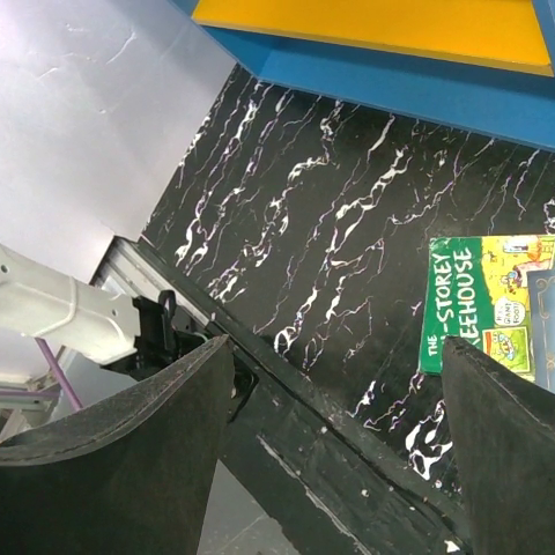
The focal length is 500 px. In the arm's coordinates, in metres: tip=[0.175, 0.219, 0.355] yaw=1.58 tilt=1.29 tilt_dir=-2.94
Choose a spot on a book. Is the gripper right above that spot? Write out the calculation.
Book: pixel (475, 309)
Where the gripper would land: (552, 423)
Offset right in the picture ≈ -0.047 m
Offset up in the picture ≈ 0.102 m
Picture right, in the arm's axes = (cos(yaw), sin(yaw)) = (cos(1.58), sin(1.58)) = (-0.009, 1.000)
Picture up, in the arm's axes = (-sin(yaw), cos(yaw)) = (-1.000, -0.009)
Move = offset right × picture right + offset up × picture up = -0.047 × (-0.009, 1.000) + 0.102 × (-1.000, -0.009) = (-0.102, -0.048) m
New position = tip + move = (0.175, 0.219) + (-0.102, -0.048) = (0.073, 0.171) m
Length of the move = √((-0.102)² + (-0.048)²) = 0.113 m
Lined up (within 0.02 m)? 0.113 ≥ 0.02, so no
